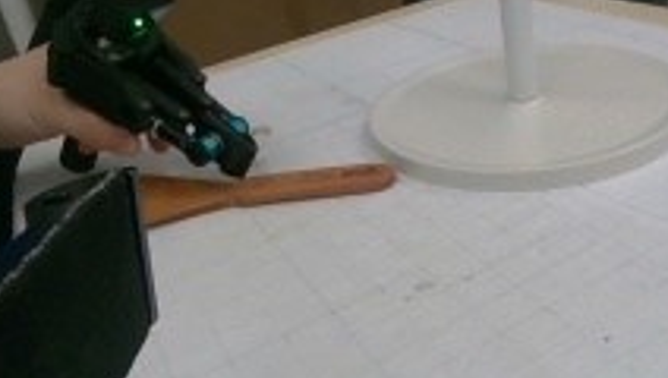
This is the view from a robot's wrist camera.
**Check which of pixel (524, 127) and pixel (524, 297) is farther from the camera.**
Pixel (524, 127)

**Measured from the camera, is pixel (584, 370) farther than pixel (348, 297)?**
No

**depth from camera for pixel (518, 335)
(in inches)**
10.5 inches

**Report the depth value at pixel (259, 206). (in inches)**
16.0 inches

